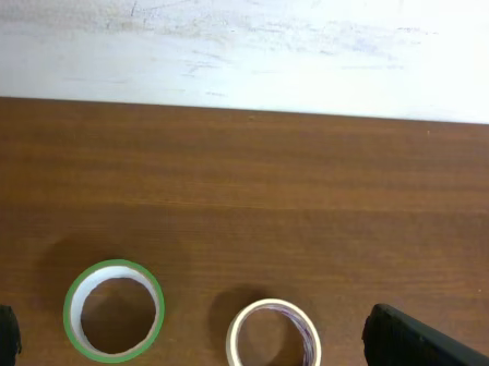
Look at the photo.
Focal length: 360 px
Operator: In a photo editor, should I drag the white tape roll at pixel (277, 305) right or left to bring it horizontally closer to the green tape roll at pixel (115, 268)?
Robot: left
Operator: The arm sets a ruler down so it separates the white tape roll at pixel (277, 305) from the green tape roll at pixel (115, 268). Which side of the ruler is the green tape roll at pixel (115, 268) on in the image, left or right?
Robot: left
